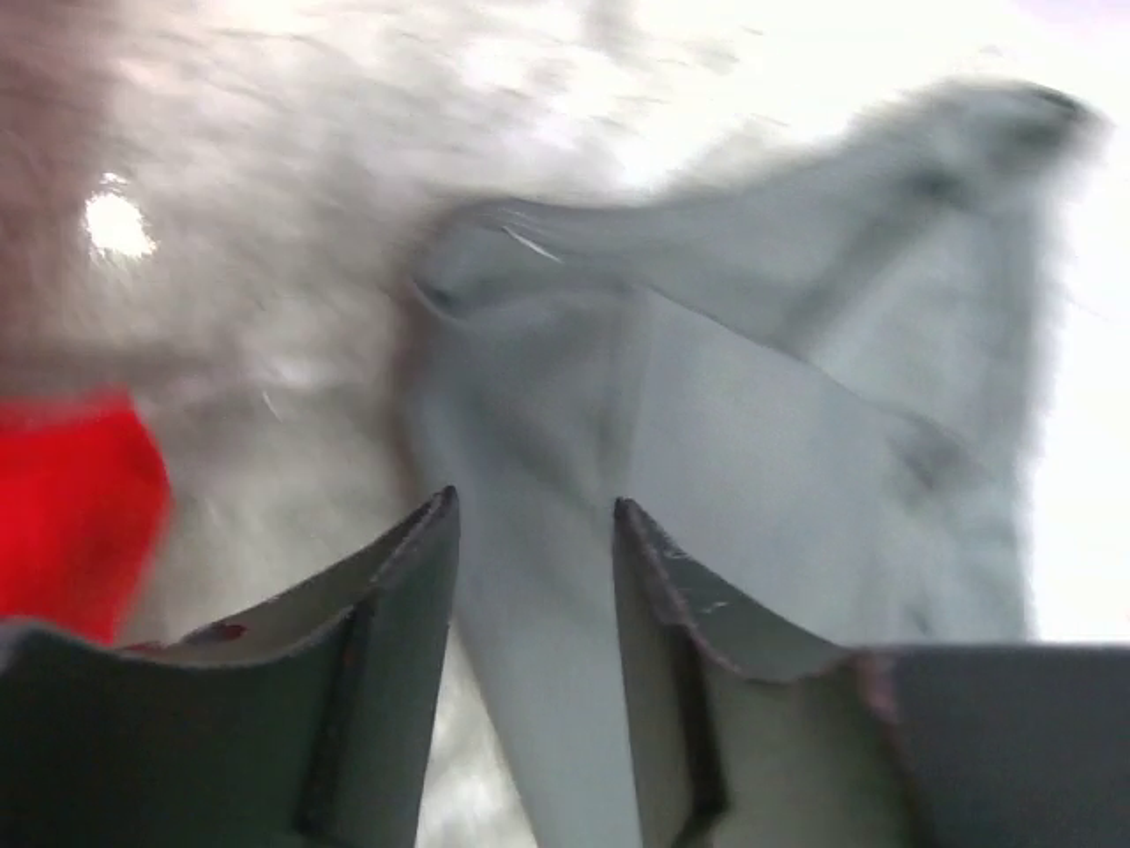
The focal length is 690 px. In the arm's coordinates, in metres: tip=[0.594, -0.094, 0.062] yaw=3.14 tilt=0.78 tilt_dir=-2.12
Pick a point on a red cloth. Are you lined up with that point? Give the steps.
Red cloth: at (83, 481)
Going straight down, the gripper lands at: (474, 464)
Gap right in the image ≈ -0.083 m
Gap up in the image ≈ 0.012 m, ignoring height (the point only appears below the landing spot because of the viewpoint)
Image right, in the arm's axes = (cos(yaw), sin(yaw)) = (cos(3.14), sin(3.14)) = (-1.000, 0.002)
Image up, in the arm's axes = (-sin(yaw), cos(yaw)) = (-0.002, -1.000)
Move = gap right × image right + gap up × image up = -0.083 × (-1.000, 0.002) + 0.012 × (-0.002, -1.000) = (0.083, -0.012) m
Goal = tip + move = (0.594, -0.094) + (0.083, -0.012) = (0.677, -0.106) m
Length of the move = √(0.083² + (-0.012)²) = 0.084 m
Lined up (within 0.02 m)? 0.084 ≥ 0.02, so no
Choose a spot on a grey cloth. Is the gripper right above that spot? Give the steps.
Grey cloth: at (783, 361)
Going straight down, the gripper lands at: (474, 464)
Gap right in the image ≈ 0.102 m
Gap up in the image ≈ 0.022 m
Image right, in the arm's axes = (cos(yaw), sin(yaw)) = (cos(3.14), sin(3.14)) = (-1.000, 0.002)
Image up, in the arm's axes = (-sin(yaw), cos(yaw)) = (-0.002, -1.000)
Move = gap right × image right + gap up × image up = 0.102 × (-1.000, 0.002) + 0.022 × (-0.002, -1.000) = (-0.102, -0.022) m
Goal = tip + move = (0.594, -0.094) + (-0.102, -0.022) = (0.492, -0.116) m
Length of the move = √((-0.102)² + (-0.022)²) = 0.104 m
Lined up (within 0.02 m)? 0.104 ≥ 0.02, so no
